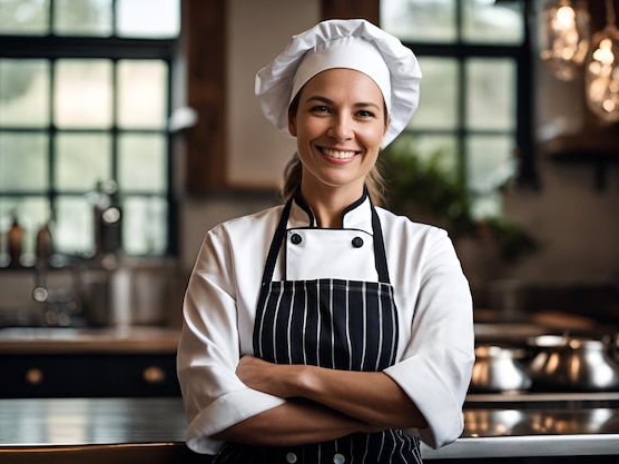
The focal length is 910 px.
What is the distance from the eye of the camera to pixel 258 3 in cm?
478

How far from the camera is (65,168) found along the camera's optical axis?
5.02m

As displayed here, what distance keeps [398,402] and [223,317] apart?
0.34 m

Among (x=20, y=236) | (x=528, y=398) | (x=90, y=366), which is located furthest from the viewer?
(x=20, y=236)

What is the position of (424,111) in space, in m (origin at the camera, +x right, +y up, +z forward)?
(0.66, 0.68, 5.17)

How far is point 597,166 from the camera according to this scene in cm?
509

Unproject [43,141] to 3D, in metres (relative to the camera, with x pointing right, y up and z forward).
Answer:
(-1.47, 0.50, 5.02)

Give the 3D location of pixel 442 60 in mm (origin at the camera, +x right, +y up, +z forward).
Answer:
(759, 978, 5178)

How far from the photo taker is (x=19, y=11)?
16.3 feet

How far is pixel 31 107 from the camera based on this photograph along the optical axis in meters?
5.02

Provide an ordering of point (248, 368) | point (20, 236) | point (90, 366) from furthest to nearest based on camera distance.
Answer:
point (20, 236)
point (90, 366)
point (248, 368)

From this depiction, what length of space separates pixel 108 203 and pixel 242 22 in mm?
1204

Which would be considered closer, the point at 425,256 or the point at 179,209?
the point at 425,256

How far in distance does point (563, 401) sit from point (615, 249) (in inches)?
129

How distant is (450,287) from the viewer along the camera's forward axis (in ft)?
5.45

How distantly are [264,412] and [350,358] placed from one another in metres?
0.18

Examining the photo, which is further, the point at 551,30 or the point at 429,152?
the point at 429,152

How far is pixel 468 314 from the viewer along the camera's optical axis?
1.66 m

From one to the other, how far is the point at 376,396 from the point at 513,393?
0.75 meters

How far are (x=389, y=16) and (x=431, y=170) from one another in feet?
3.06

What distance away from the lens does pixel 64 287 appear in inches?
189

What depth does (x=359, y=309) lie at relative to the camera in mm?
1627
